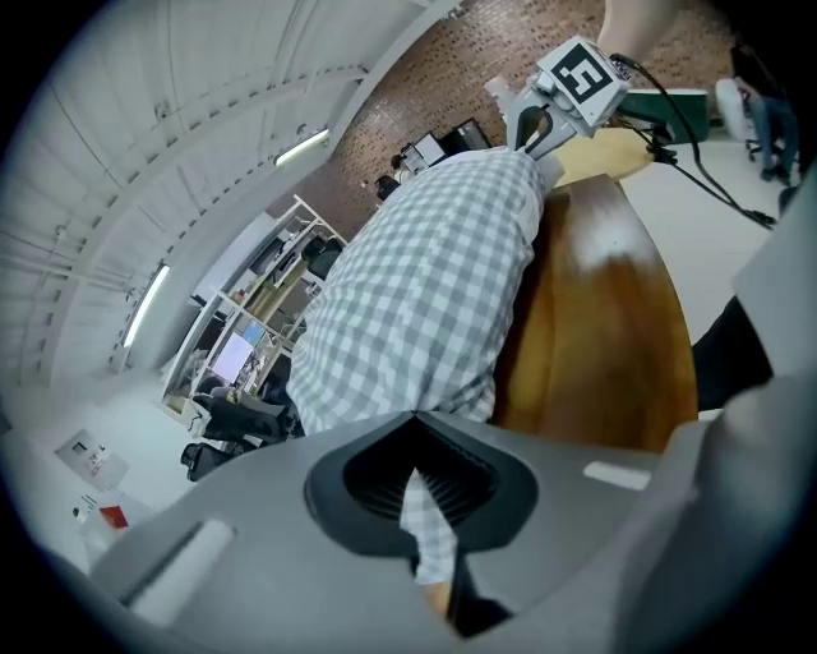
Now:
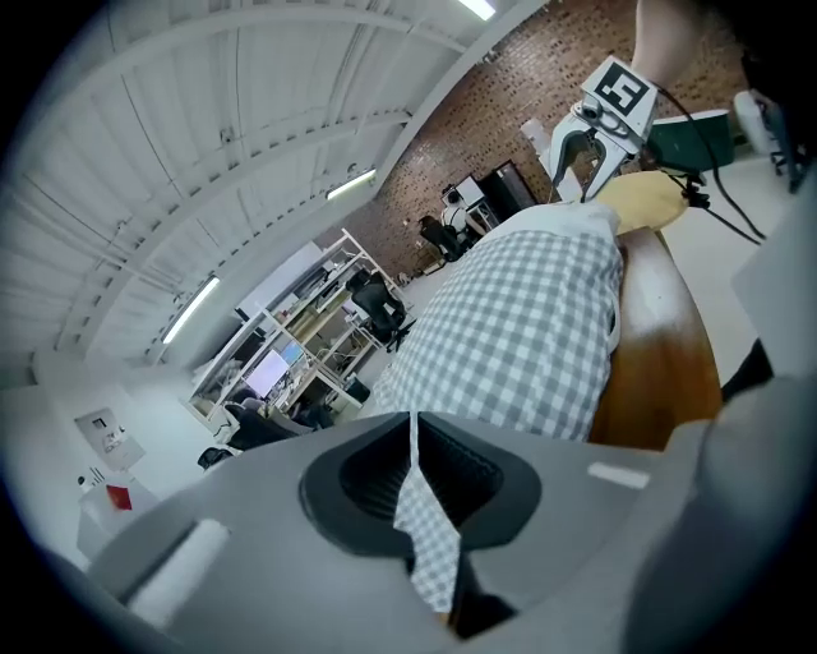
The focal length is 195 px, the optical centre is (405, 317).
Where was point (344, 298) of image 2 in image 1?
[301, 269]
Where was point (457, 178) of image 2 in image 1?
[416, 136]
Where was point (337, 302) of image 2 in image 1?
[295, 273]
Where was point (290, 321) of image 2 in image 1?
[248, 300]
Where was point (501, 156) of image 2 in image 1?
[463, 114]
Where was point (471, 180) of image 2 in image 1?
[431, 138]
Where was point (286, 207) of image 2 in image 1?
[233, 179]
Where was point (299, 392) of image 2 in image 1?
[266, 372]
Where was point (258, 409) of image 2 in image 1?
[226, 396]
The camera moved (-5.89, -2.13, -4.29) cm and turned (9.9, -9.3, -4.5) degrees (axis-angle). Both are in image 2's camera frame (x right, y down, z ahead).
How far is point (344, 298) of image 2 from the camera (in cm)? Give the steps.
Match in image 1: (301, 269)
Lens distortion: small
With the camera's turn undone = (301, 269) rotated by (-9.9, 9.3, 4.5) degrees = (343, 300)
Disparity in y = 300 - 298 = 2 px, too small to triangulate
Estimated depth ~ 280.6 cm
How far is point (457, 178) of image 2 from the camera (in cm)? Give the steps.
Match in image 1: (416, 136)
Lens distortion: too large to triangulate
Estimated depth ~ 276.5 cm
